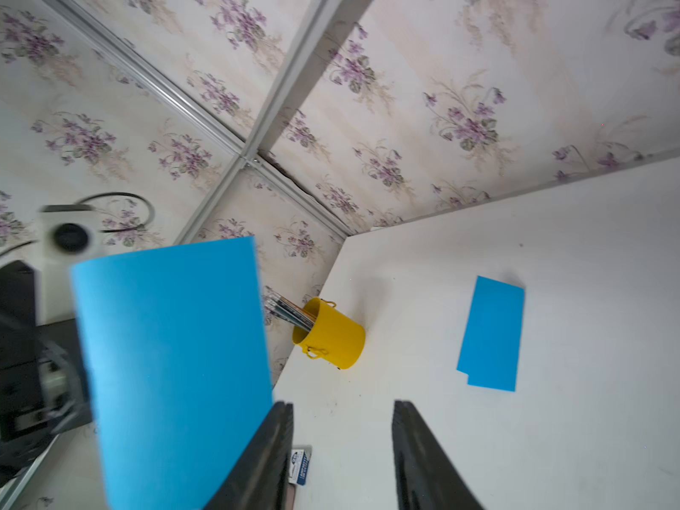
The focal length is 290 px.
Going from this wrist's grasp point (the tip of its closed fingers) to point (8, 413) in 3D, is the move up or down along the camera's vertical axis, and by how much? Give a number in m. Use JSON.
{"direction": "down", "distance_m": 0.046}

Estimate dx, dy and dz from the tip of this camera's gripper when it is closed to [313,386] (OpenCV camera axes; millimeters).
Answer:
(-57, 217, 529)

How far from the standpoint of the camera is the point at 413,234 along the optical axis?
63.1cm

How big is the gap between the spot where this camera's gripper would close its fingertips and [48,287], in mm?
226

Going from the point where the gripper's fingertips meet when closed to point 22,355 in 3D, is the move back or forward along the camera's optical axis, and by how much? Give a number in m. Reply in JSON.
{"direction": "forward", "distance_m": 0.093}

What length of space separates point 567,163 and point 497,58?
177mm

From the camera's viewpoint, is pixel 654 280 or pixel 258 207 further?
pixel 258 207

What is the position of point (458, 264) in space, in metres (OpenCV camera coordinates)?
(0.197, 0.015, 0.477)

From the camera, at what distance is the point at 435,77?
0.420 m

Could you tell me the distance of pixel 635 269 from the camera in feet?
0.945

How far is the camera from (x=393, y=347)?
49.5 centimetres

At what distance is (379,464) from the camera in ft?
1.307

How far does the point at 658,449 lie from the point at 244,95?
0.790 meters

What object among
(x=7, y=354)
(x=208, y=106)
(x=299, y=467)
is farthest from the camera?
(x=208, y=106)

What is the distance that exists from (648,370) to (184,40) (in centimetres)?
84.5

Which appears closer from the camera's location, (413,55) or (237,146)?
(413,55)

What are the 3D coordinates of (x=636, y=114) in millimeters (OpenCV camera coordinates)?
(347, -154, 337)

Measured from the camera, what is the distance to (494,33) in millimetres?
345

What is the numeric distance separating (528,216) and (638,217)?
0.119 meters

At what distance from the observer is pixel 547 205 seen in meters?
0.406

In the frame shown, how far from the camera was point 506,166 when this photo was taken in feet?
1.540

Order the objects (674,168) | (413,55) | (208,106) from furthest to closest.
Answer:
1. (208,106)
2. (413,55)
3. (674,168)

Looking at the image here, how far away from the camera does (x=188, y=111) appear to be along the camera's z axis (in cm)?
72.8

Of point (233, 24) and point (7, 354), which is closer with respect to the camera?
point (7, 354)

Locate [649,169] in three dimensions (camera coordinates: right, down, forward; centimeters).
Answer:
(35.0, -9.1, 32.7)

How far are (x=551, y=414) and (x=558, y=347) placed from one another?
65mm

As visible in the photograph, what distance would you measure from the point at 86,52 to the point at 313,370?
0.862 meters
